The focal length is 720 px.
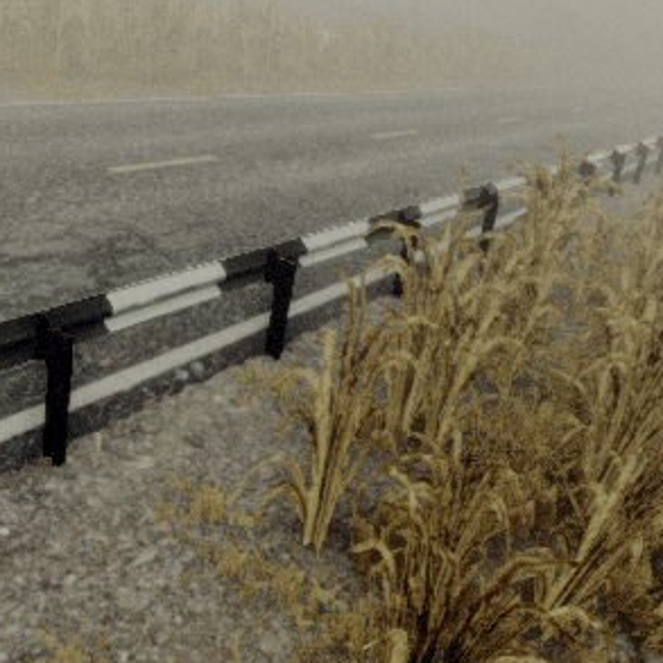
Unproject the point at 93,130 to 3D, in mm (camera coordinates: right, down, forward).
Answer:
(-3463, -3028, 10725)

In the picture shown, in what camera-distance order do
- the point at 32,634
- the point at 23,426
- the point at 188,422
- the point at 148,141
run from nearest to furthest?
the point at 32,634
the point at 23,426
the point at 188,422
the point at 148,141

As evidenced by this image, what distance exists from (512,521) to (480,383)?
186cm

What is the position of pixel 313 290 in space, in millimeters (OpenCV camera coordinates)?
(-158, -454, 7314)

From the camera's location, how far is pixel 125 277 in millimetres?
6779

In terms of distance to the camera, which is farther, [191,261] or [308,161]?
[308,161]

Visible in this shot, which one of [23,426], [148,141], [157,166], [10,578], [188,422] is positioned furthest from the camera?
[148,141]

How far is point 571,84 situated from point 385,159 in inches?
1015

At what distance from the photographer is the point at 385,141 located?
1338 centimetres

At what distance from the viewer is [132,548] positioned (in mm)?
4409

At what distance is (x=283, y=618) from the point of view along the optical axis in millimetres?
4141

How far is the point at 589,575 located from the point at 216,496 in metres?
2.16

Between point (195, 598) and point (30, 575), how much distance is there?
0.85 m

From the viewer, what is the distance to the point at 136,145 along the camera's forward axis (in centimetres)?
1030

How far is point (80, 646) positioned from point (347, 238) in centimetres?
405

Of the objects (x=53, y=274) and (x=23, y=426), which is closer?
(x=23, y=426)

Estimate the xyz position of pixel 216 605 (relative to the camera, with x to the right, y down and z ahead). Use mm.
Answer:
(-575, 1381, 4159)

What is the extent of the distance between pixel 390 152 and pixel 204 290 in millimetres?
7795

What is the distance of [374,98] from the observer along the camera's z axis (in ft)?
59.0

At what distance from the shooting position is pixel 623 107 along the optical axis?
2632 cm

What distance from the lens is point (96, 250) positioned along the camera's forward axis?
7.13 meters

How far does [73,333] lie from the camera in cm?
488

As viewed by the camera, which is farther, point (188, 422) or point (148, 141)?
point (148, 141)
